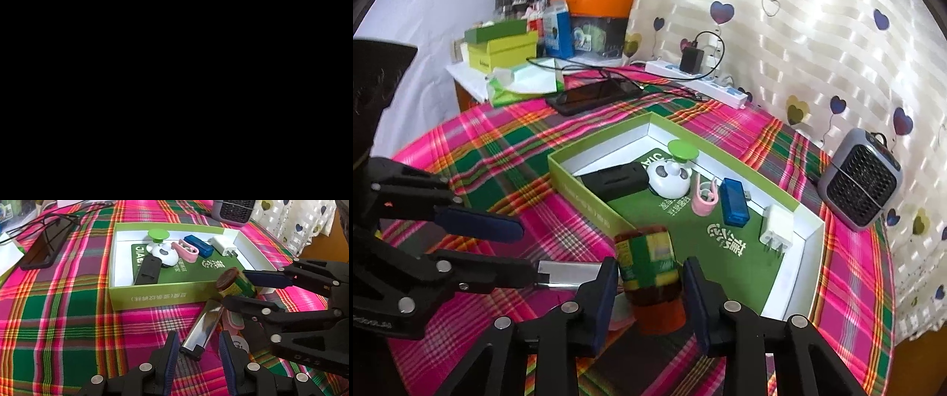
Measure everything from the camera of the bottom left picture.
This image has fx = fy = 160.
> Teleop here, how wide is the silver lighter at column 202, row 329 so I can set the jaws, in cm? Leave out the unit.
2.2
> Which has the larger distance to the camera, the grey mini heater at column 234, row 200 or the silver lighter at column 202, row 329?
grey mini heater
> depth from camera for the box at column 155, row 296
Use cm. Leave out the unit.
16.2
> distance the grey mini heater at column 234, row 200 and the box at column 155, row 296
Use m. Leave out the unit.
0.342
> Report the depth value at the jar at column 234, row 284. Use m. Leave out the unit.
0.153
